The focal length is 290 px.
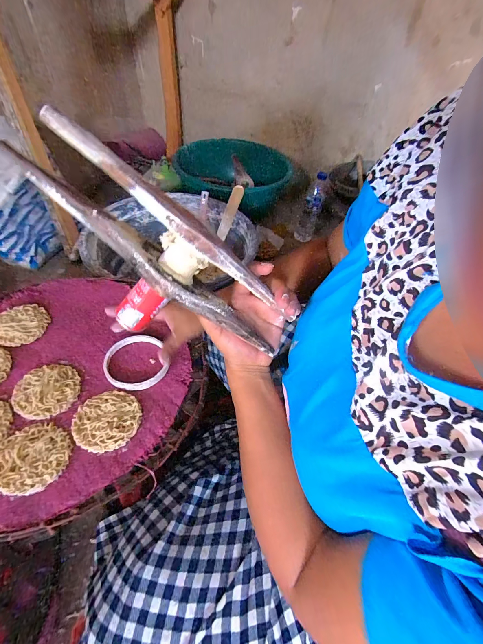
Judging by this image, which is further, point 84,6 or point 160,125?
point 160,125

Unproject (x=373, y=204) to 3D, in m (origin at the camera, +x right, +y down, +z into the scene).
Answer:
(0.127, -0.112, 0.274)

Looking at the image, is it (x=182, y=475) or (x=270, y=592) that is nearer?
(x=270, y=592)

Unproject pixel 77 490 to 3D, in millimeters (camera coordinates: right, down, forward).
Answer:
(-176, 181, 307)

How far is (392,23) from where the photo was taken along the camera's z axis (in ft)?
2.657

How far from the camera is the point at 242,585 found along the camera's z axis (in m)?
0.305

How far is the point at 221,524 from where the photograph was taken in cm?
34.6

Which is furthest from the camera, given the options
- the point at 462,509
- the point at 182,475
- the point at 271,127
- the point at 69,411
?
the point at 271,127

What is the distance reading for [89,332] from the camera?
447 millimetres

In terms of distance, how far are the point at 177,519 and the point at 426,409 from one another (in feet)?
1.058

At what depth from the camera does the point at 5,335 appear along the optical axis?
41.3cm

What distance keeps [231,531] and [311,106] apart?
1184 mm

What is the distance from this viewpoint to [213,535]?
1.107 ft

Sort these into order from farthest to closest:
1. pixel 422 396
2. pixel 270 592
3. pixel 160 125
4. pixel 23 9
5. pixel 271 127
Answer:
1. pixel 160 125
2. pixel 271 127
3. pixel 23 9
4. pixel 270 592
5. pixel 422 396

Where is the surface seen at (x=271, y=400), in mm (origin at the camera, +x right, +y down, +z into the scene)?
(34, 89, 325)

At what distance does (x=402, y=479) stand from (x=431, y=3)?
1.184m

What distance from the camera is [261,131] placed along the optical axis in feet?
3.503

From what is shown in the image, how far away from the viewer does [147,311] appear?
0.279 m

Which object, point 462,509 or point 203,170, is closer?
point 462,509

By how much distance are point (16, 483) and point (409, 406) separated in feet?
1.246

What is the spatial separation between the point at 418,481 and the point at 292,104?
3.801ft

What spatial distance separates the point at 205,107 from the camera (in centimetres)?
105.4

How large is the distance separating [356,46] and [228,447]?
3.834 ft
